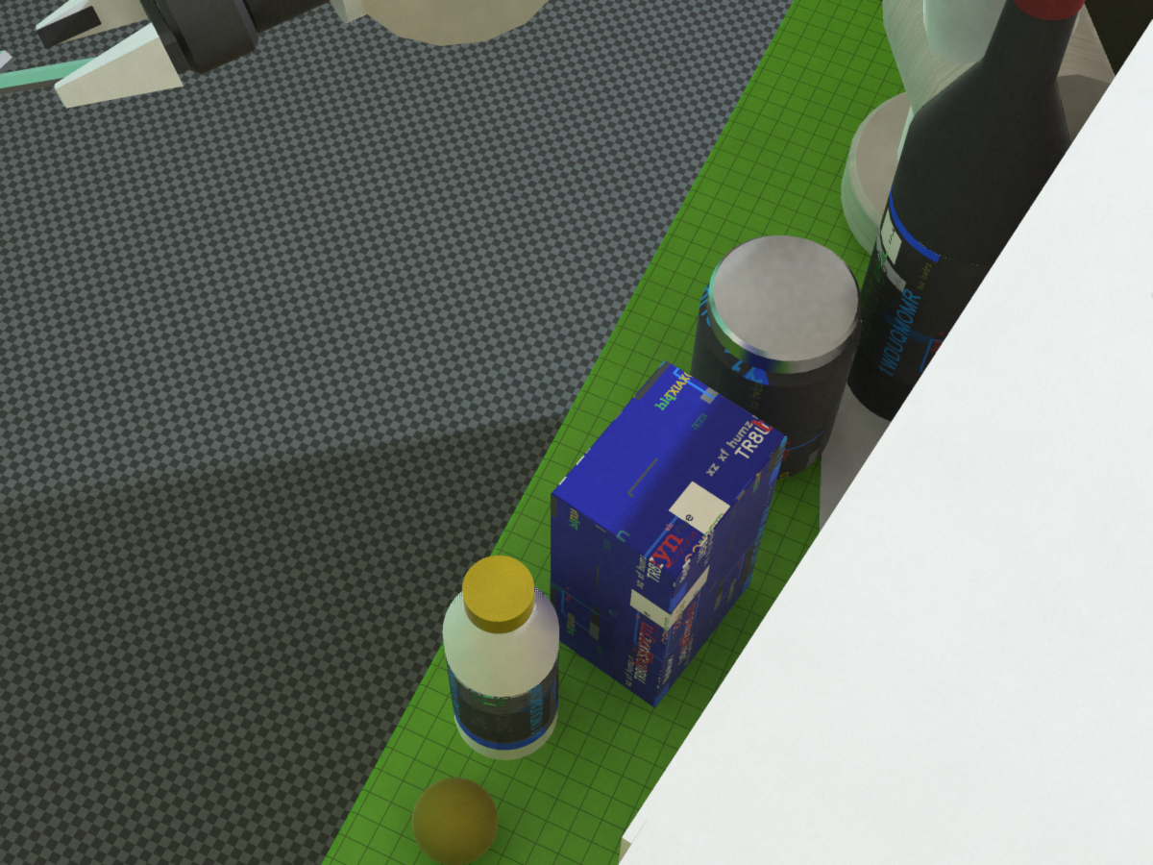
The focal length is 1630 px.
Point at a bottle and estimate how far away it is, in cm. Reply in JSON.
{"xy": [502, 659], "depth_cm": 69.4}
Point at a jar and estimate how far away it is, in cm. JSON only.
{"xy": [781, 338], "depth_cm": 76.6}
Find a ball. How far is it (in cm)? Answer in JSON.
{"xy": [454, 821], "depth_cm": 73.6}
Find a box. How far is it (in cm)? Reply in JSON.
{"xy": [660, 530], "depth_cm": 68.1}
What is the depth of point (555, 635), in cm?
71.2
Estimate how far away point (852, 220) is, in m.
0.940
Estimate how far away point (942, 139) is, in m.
0.718
